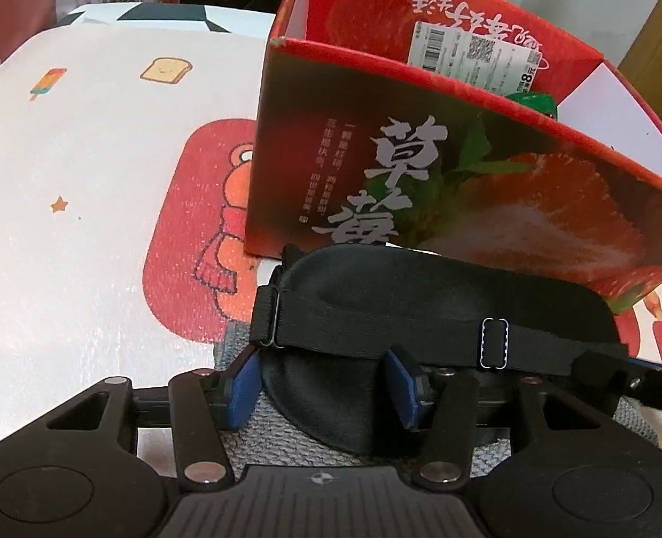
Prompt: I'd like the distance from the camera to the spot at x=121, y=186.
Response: 223mm

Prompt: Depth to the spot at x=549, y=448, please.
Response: 62mm

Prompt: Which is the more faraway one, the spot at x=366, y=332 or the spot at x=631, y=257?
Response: the spot at x=631, y=257

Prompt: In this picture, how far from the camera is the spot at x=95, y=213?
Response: 208mm

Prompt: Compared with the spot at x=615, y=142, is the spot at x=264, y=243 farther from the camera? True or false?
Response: false

